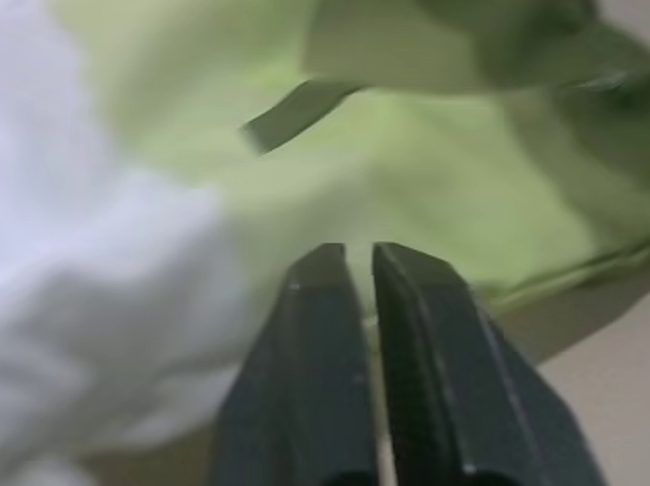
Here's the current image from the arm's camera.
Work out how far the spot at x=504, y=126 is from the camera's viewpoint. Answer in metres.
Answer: It's roughly 0.171 m from the lens.
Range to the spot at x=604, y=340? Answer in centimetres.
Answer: Looks like 14.6 cm.
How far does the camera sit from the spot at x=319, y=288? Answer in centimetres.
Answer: Its depth is about 7.8 cm.
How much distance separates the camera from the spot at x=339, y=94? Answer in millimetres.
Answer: Estimated at 156 mm.
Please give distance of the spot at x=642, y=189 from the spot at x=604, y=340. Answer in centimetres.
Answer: The distance is about 4.8 cm.
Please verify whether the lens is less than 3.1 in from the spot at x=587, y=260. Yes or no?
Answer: No
